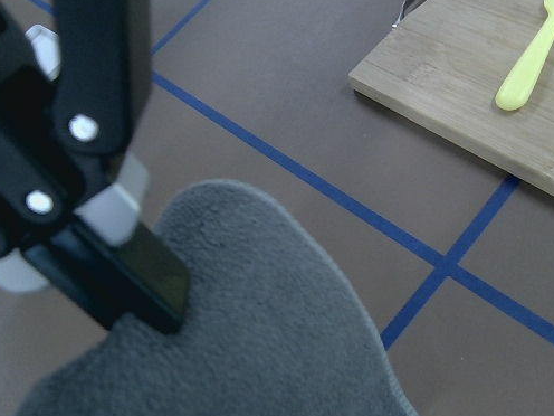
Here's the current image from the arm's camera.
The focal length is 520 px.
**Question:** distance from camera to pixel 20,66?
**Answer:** I'd estimate 12 cm.

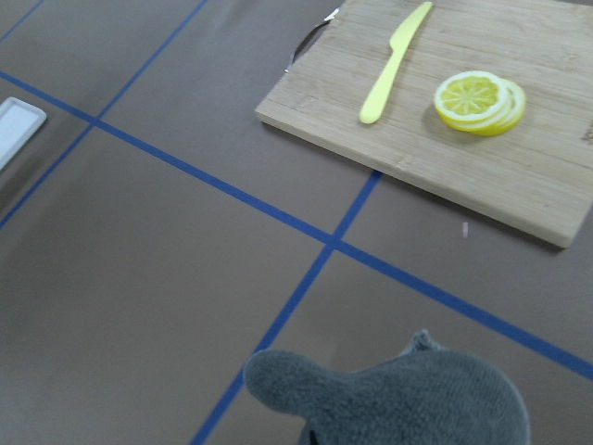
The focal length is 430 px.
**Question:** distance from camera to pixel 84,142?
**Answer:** I'd estimate 57 cm.

